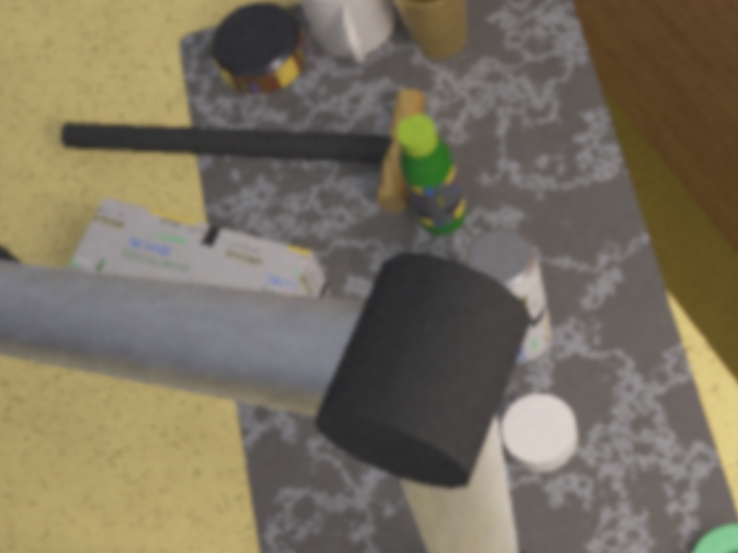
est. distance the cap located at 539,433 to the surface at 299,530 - 206 millimeters
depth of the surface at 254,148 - 1204 millimeters
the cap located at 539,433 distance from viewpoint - 1015 millimeters
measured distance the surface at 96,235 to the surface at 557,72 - 429 millimeters
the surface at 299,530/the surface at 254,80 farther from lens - The surface at 254,80
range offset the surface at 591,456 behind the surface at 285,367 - 473 millimeters
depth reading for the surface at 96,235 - 1137 millimeters
